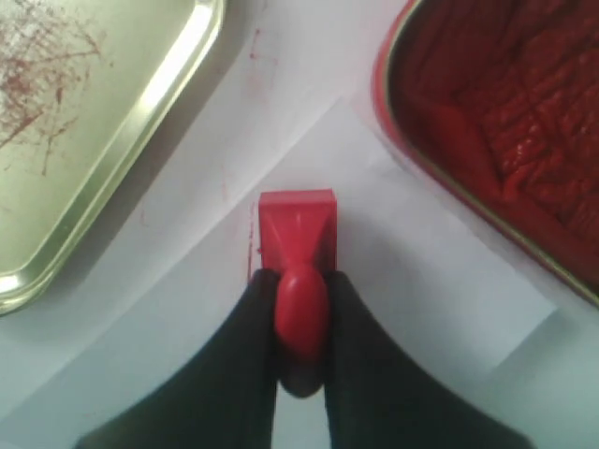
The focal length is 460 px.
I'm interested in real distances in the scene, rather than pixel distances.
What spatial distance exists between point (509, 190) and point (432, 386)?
9.0cm

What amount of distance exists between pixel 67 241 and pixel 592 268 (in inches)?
6.45

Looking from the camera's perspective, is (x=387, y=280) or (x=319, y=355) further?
(x=387, y=280)

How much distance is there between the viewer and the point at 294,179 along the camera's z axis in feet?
0.482

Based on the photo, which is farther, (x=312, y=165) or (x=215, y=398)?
(x=312, y=165)

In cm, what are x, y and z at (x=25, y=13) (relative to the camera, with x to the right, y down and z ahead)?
(-7.8, -5.5, 13.4)

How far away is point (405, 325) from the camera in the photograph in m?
0.157

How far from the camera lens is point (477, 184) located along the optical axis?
0.143 meters

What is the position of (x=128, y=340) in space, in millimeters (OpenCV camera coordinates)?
(-55, 45, 153)

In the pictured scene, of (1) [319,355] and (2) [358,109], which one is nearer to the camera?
(1) [319,355]

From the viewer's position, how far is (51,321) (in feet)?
0.492

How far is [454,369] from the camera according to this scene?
0.526 ft

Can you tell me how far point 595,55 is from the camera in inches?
5.46

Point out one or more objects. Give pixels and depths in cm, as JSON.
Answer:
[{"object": "white paper", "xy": [421, 271], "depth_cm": 15.5}, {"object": "red stamp", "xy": [297, 225], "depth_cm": 11.2}]

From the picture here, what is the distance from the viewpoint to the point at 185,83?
13.9 centimetres

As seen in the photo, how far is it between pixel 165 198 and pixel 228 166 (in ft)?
0.074

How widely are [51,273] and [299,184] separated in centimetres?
8.2

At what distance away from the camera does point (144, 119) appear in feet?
0.457
